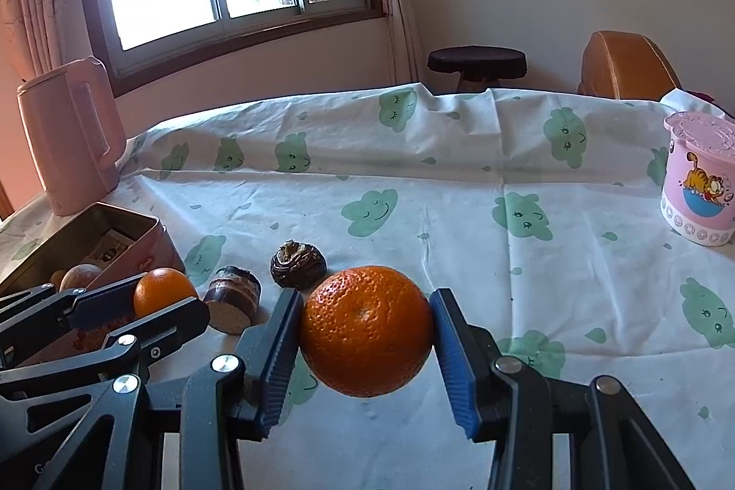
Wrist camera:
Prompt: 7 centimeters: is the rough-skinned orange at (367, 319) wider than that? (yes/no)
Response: no

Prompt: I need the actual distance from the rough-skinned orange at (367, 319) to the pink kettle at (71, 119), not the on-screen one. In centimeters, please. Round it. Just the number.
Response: 51

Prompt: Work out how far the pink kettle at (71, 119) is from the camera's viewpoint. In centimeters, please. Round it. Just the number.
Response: 35

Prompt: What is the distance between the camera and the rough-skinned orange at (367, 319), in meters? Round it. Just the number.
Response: 0.10

